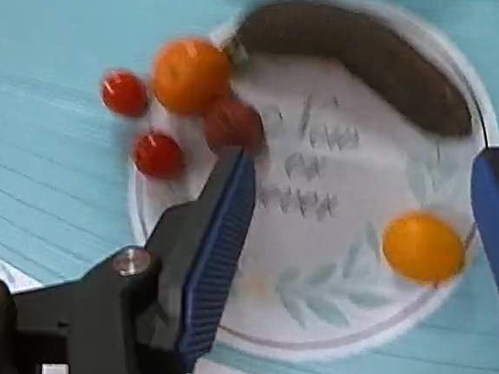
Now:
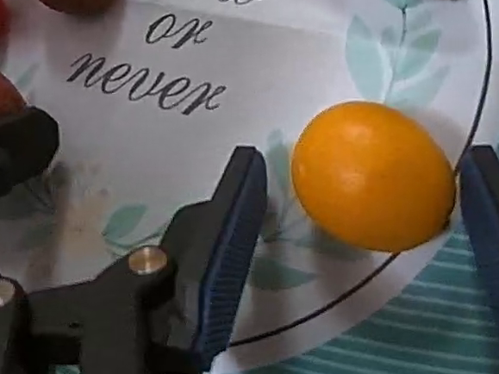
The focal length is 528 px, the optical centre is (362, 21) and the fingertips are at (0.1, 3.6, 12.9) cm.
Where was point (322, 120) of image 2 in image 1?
[396, 218]
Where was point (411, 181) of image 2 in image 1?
[444, 247]
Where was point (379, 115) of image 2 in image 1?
[424, 217]
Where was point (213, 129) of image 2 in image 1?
[333, 224]
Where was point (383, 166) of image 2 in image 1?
[429, 240]
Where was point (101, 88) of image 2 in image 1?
[261, 202]
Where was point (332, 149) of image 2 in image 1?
[401, 236]
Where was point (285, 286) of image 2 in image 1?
[376, 306]
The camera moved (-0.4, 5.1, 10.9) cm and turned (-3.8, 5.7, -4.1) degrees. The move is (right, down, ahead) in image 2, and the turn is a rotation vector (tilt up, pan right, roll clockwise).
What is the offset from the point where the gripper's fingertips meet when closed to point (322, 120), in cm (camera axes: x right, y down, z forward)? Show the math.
In image 1: (396, 218)
Lens distortion: too large to triangulate
Depth ~ 11.7 cm
Right of the camera = (x - centre x) * depth / focal length = (322 - 362) * 11.7 / 528 = -0.9 cm
Down from the camera = (y - centre y) * depth / focal length = (120 - 21) * 11.7 / 528 = 2.2 cm
From the fingertips = (right, down, depth) - fingertips = (-0.9, 2.2, 11.7) - (0.1, 3.6, 12.9) = (-1.0, -1.4, -1.2) cm
Would closing now pinch that exact spot? maybe
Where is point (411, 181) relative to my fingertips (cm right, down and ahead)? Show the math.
In image 1: (444, 247)
Lens distortion: too large to triangulate
Depth ~ 10.9 cm
Right of the camera = (x - centre x) * depth / focal length = (411 - 362) * 10.9 / 528 = 1.0 cm
Down from the camera = (y - centre y) * depth / focal length = (181 - 21) * 10.9 / 528 = 3.3 cm
From the fingertips = (right, down, depth) - fingertips = (1.0, 3.3, 10.9) - (0.1, 3.6, 12.9) = (0.9, -0.3, -2.0) cm
Would closing now pinch that exact spot? yes
